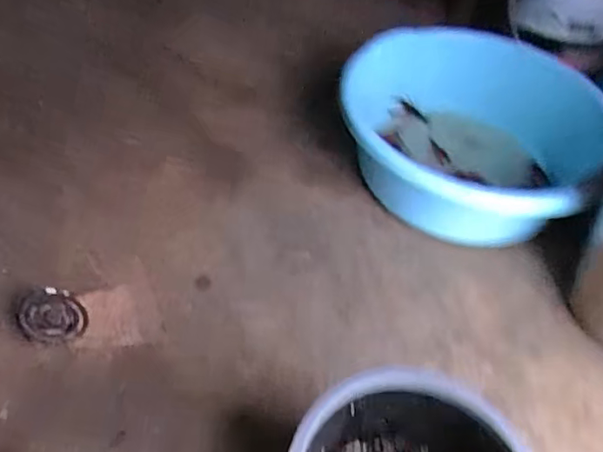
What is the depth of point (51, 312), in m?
0.87
